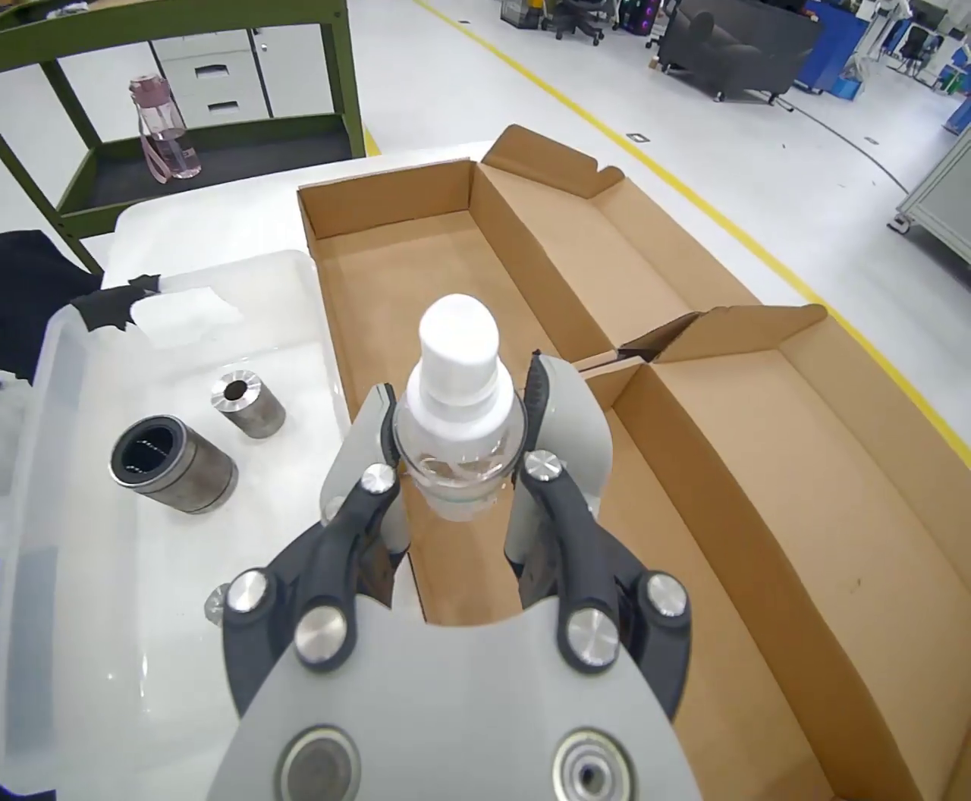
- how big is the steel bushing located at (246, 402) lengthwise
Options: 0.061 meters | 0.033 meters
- 0.061 meters
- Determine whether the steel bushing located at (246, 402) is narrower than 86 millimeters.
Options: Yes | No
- Yes
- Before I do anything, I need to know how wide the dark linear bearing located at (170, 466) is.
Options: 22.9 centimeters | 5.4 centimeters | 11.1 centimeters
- 5.4 centimeters
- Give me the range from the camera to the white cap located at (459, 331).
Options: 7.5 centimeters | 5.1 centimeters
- 7.5 centimeters
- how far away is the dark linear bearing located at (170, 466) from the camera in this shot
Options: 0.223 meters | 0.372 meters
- 0.223 meters
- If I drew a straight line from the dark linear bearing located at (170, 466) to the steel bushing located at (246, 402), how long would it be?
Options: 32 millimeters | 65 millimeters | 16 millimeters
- 65 millimeters
